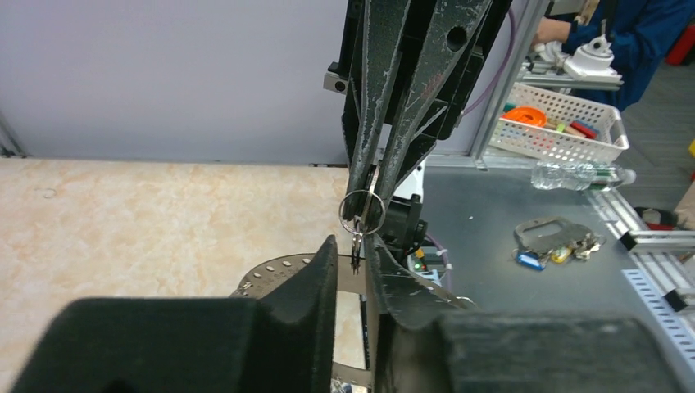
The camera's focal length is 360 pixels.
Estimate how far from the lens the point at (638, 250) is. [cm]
65.1 centimeters.

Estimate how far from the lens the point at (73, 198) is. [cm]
64.0 centimeters.

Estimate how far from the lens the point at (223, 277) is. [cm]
54.8 centimeters.

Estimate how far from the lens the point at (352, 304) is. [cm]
53.5 centimeters.

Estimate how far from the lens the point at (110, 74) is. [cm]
66.2 centimeters.

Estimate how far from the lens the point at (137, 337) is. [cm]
3.4 centimeters.

